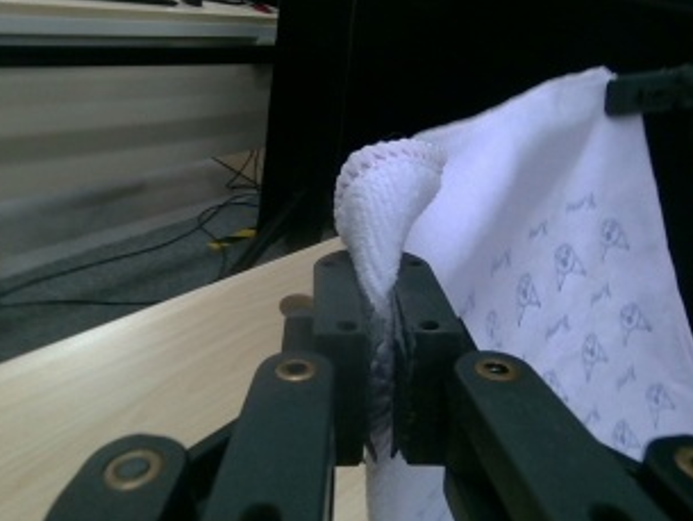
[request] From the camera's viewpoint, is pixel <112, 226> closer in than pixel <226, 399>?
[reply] no
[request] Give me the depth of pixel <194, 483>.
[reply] 5.9 cm
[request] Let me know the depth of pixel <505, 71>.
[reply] 116.8 cm
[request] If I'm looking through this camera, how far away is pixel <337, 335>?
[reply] 7.7 cm
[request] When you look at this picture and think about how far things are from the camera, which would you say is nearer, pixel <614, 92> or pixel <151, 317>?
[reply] pixel <614, 92>
